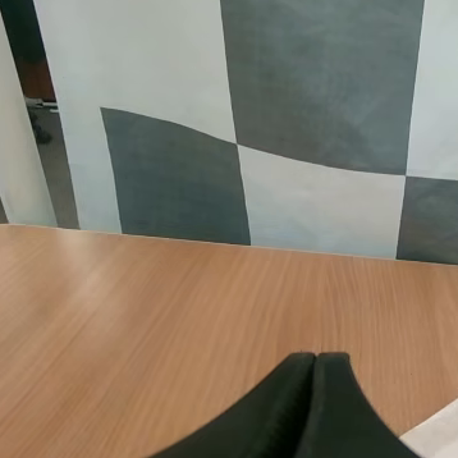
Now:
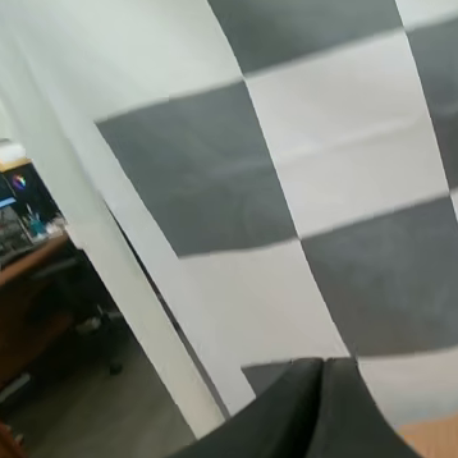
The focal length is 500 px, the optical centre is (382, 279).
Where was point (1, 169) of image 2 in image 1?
out of view
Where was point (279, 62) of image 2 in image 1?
out of view
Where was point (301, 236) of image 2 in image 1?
out of view
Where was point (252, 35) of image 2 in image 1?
out of view
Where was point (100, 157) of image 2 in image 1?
out of view
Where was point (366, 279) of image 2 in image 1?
[287, 41]
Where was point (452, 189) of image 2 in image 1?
out of view
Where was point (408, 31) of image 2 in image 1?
out of view
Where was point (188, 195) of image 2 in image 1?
out of view
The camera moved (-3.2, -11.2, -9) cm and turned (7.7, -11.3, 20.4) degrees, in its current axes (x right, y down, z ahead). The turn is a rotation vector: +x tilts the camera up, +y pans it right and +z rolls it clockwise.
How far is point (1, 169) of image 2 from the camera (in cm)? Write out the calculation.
Same point in image 1: out of view, so can't triangulate
Estimated depth ≈ 247.5 cm
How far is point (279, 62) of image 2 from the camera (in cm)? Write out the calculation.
Same point in image 1: out of view, so can't triangulate
Estimated depth ≈ 44.5 cm
